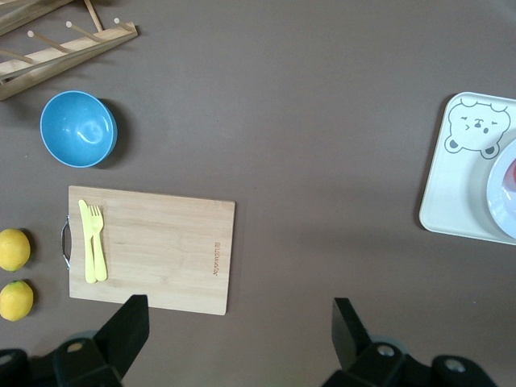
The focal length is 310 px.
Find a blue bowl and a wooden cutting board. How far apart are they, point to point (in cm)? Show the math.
Blue bowl: at (77, 126), depth ≈ 58.8 cm
Wooden cutting board: at (167, 243), depth ≈ 62.4 cm
Difference across the image ≈ 27.8 cm
Depth difference = 62.4 - 58.8 = 3.6 cm
Straight-line distance = sqrt(difference across the image^2 + depth difference^2) = sqrt(27.8^2 + 3.6^2) = 28.0 cm
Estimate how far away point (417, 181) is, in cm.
60.2
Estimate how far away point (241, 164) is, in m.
0.608
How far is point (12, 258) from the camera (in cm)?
60.4
